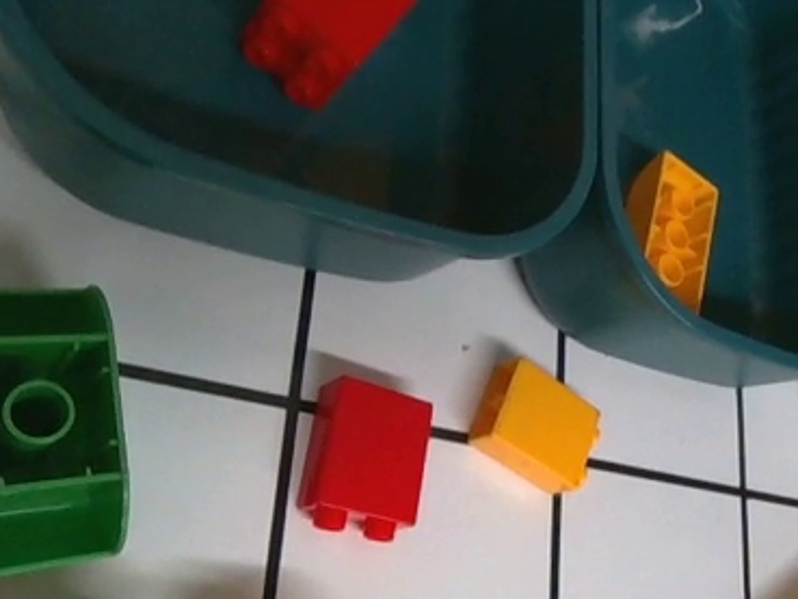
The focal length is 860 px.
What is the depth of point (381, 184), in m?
0.283
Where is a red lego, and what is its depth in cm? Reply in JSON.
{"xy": [327, 9], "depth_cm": 25.3}
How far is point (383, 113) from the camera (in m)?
0.291
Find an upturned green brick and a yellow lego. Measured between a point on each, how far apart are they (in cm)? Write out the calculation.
Upturned green brick: at (33, 427), depth ≈ 18.4 cm
Yellow lego: at (671, 225), depth ≈ 34.2 cm
Difference across the image ≈ 18.0 cm
Depth difference = 34.2 - 18.4 = 15.8 cm
Distance = √(difference across the image² + depth difference²) = √(18.0² + 15.8²) = 24.0 cm
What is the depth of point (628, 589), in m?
0.311
